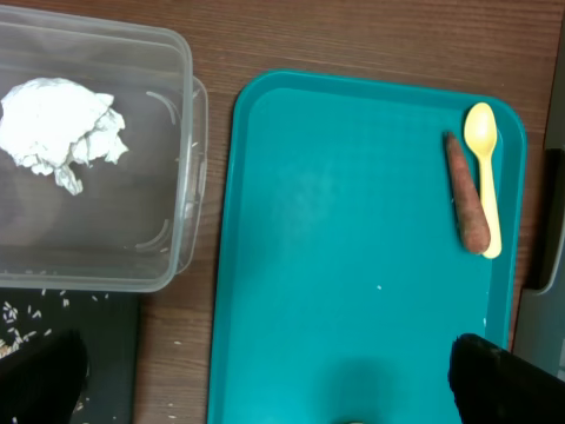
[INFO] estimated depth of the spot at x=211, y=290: 37.2 centimetres
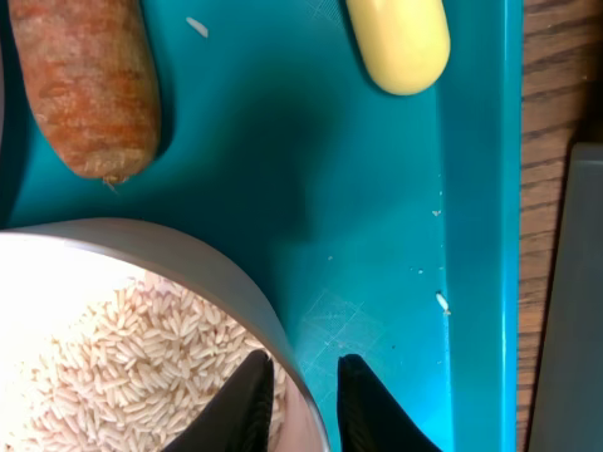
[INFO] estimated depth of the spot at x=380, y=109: 11.2 centimetres
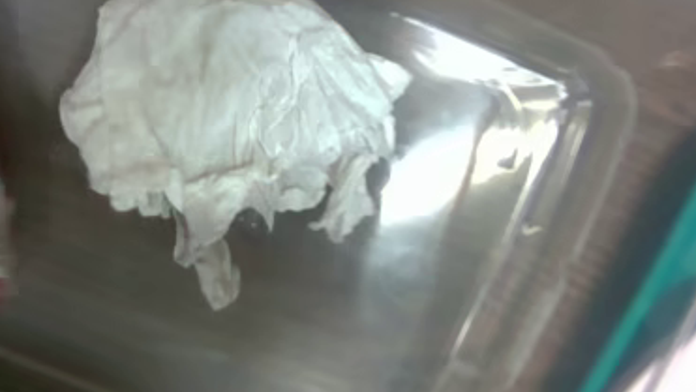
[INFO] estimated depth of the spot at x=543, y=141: 21.9 centimetres
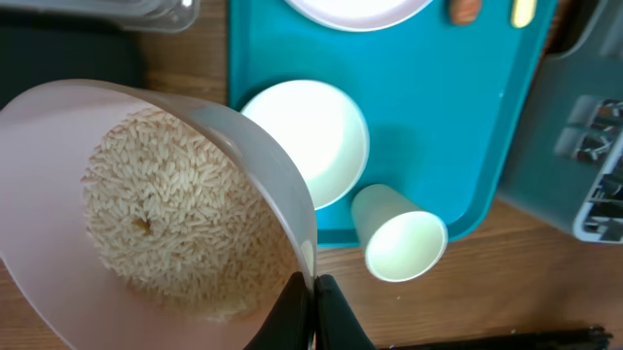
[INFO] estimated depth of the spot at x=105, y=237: 14.1 centimetres
